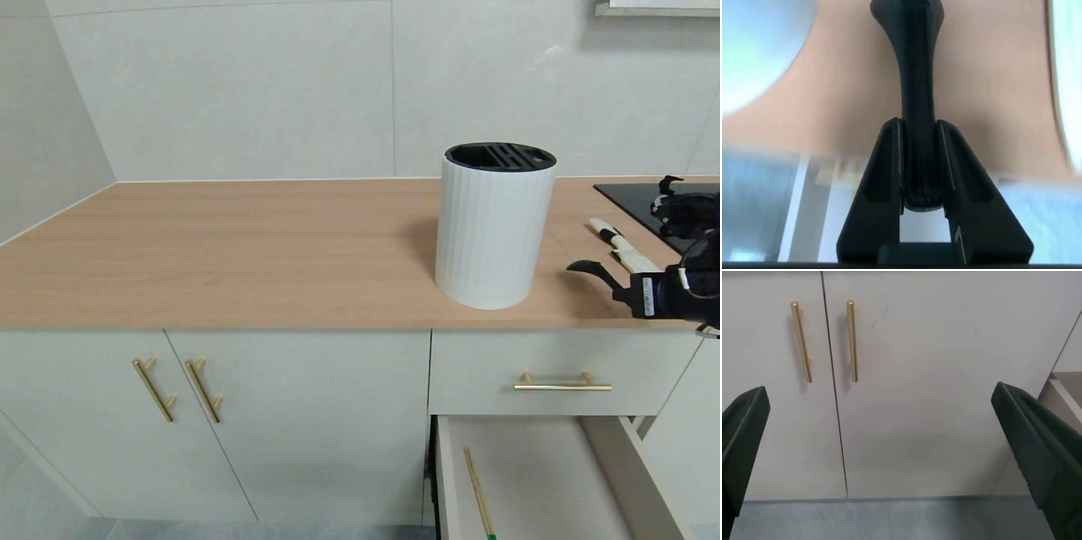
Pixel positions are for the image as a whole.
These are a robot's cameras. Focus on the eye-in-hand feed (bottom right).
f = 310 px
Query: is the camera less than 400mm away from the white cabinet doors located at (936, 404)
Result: no
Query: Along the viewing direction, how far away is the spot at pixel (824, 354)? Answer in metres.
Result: about 0.490m
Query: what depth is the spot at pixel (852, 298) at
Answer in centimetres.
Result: about 43.0cm
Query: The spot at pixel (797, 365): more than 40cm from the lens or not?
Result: yes
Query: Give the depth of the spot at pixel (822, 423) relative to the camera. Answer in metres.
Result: about 0.600m
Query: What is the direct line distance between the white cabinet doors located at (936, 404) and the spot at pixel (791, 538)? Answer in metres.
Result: about 0.576m
